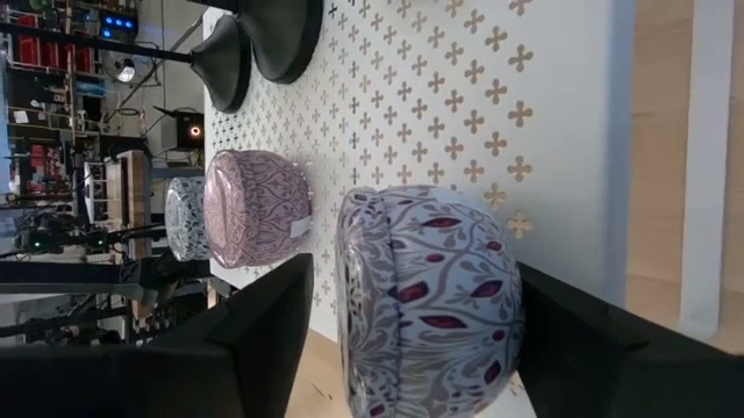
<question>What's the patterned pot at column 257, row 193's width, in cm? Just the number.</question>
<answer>5.7</answer>
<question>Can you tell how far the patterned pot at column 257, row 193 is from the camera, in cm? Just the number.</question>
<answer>17.5</answer>
